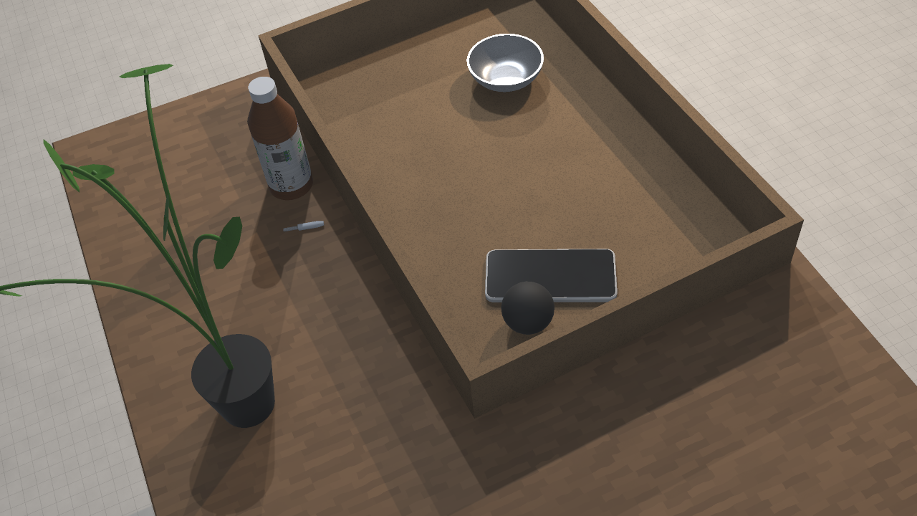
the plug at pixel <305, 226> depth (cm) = 121.2
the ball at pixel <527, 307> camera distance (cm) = 105.9
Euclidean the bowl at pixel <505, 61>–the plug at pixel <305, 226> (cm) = 36.6
